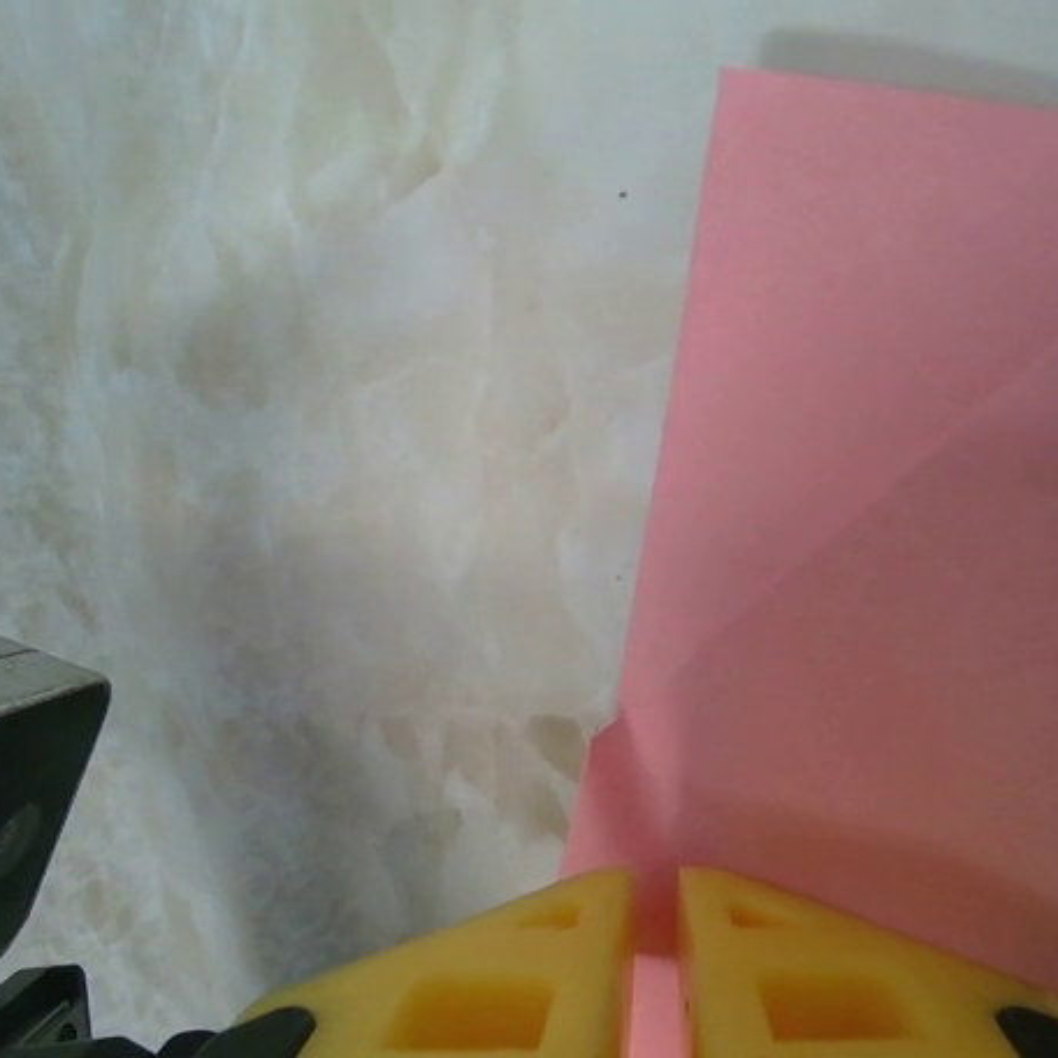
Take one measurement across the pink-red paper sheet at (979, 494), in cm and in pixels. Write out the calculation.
Actual size ~ 6.3 cm
Opposite edges: (979, 103), (979, 959)
Size in pixels = 959 - 103 = 856 px
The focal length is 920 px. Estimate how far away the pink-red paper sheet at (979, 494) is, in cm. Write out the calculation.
Distance from the camera = focal length * actual size / size in pixels = 920 * 6.3 / 856 = 6.8 cm
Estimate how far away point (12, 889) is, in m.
0.114
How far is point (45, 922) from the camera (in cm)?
32.3
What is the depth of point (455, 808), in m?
0.123
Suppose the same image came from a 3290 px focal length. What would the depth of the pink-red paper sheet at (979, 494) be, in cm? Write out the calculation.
Distance from the camera = focal length * actual size / size in pixels = 3290 * 6.3 / 856 = 24.2 cm
